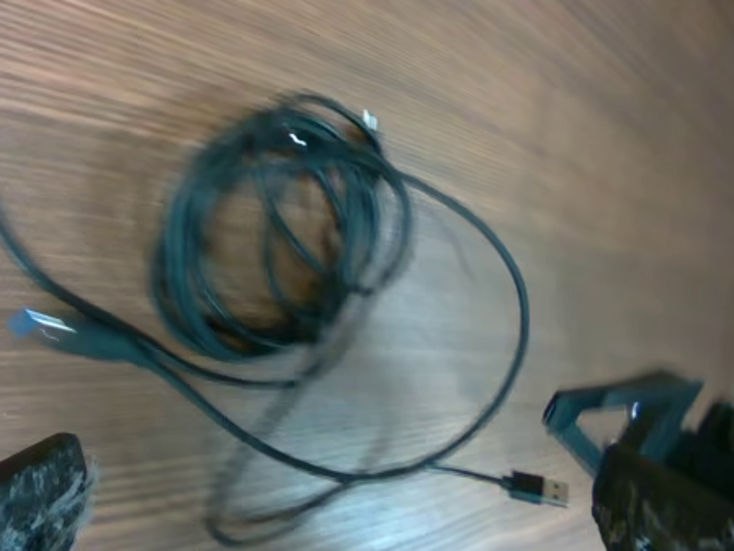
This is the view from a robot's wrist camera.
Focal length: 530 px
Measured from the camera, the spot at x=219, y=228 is 215 mm away.
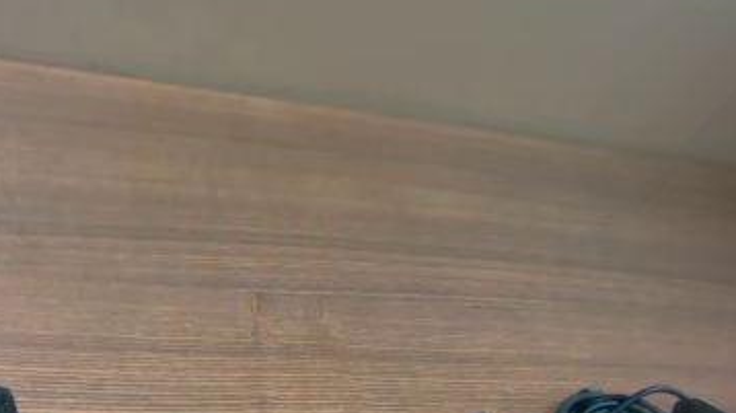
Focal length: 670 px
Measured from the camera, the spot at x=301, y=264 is 417 mm away.
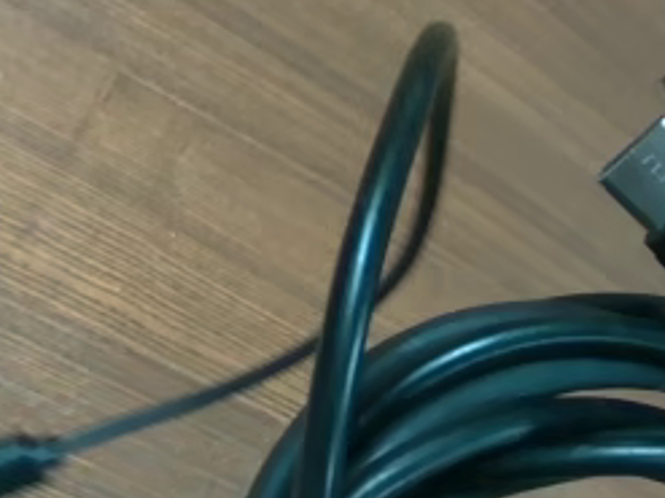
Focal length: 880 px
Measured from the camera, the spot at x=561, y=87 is 493 mm away.
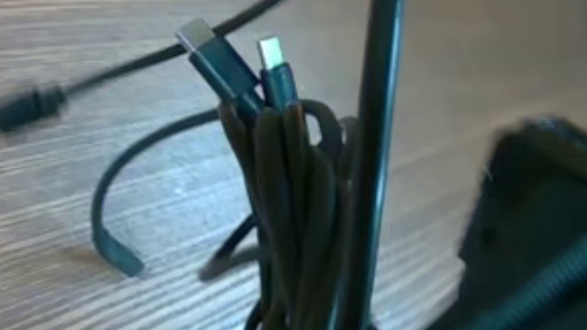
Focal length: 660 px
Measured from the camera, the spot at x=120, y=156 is 302 mm away.
